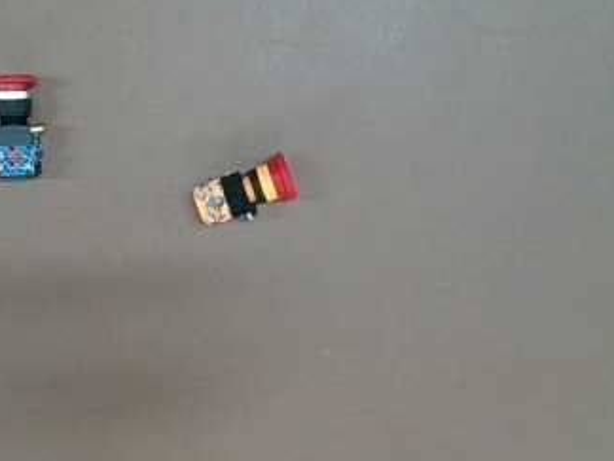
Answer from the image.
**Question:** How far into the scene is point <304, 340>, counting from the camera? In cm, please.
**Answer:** That's 62.1 cm.

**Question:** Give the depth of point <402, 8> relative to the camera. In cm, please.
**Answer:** Around 59.3 cm.

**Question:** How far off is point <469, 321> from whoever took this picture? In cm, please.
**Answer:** Looks like 63.4 cm.

